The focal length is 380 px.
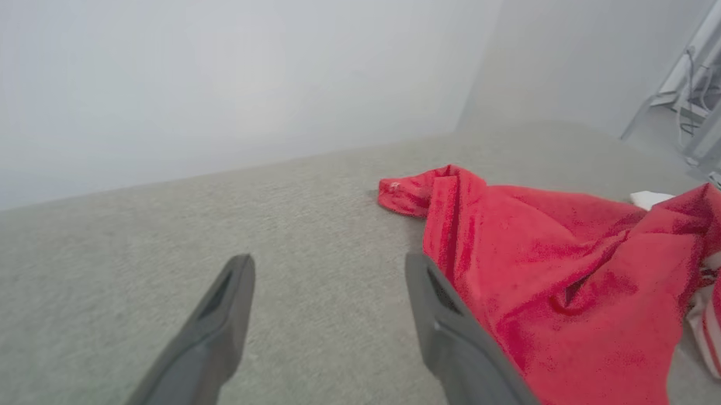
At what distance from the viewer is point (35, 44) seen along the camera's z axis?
0.967ft

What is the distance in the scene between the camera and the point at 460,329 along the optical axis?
7.7cm

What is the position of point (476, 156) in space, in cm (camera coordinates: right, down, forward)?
(13.3, -5.3, 45.4)

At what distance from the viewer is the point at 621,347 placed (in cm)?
21.8

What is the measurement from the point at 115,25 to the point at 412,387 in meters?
0.38

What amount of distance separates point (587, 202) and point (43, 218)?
0.41 m

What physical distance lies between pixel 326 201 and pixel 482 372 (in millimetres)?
254

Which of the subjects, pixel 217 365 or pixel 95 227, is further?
pixel 95 227

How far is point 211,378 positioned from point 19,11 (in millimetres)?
365

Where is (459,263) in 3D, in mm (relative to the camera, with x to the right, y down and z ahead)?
(61, 39, 245)

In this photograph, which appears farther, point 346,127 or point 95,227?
point 346,127

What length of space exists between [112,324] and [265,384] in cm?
8.9

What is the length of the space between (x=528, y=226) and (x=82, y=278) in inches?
11.66

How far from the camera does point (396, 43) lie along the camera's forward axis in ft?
1.76

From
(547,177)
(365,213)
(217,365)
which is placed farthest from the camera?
(547,177)

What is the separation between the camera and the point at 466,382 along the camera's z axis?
0.225 feet

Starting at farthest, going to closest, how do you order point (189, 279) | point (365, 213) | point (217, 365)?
point (365, 213) > point (189, 279) > point (217, 365)

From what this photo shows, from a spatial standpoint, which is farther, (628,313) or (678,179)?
(678,179)

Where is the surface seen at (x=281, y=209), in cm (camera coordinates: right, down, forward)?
(-6.3, 0.6, 29.7)

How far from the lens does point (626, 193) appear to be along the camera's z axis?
45.0cm

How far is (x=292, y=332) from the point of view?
0.681 feet

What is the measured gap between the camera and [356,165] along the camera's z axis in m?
0.38

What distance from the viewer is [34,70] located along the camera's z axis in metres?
0.30
